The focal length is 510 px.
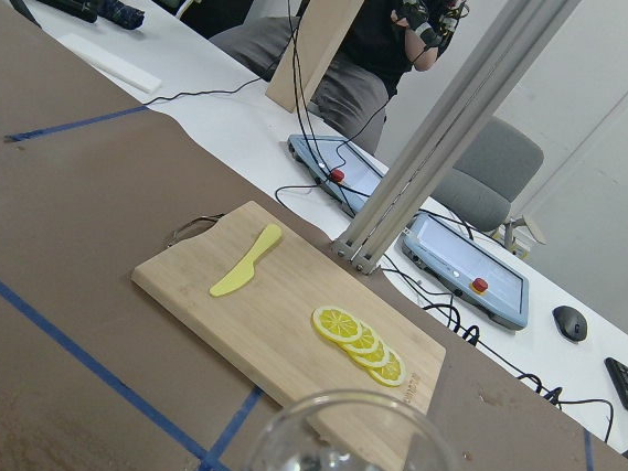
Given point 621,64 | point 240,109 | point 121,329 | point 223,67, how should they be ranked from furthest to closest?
point 621,64
point 223,67
point 240,109
point 121,329

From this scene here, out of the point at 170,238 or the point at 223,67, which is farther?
the point at 223,67

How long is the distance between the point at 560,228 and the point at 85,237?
2428 mm

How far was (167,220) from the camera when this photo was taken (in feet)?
2.01

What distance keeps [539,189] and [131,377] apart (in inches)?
94.08

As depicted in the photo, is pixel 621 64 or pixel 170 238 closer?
pixel 170 238

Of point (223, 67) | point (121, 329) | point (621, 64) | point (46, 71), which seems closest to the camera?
point (121, 329)

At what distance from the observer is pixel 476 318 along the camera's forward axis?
3.299 feet

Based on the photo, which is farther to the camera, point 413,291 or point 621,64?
point 621,64

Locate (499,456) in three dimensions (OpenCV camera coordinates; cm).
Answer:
(21.2, 25.3, 59.2)

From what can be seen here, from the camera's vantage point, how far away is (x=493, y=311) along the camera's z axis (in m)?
1.02

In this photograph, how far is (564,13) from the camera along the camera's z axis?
531 mm

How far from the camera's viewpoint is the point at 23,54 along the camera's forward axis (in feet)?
2.39

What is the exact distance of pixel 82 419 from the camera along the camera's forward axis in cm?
38.9

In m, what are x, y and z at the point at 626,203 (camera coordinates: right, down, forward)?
(1.422, -0.146, 2.347)

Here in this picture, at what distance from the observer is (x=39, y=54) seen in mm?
751

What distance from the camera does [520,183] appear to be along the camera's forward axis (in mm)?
2108

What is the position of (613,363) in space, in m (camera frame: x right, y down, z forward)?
(0.657, 0.281, 1.137)

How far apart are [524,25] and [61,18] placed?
999 millimetres

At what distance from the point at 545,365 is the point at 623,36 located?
1.74m

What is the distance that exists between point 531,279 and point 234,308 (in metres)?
0.99

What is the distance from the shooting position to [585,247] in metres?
2.49

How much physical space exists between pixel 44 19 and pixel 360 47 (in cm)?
88.8
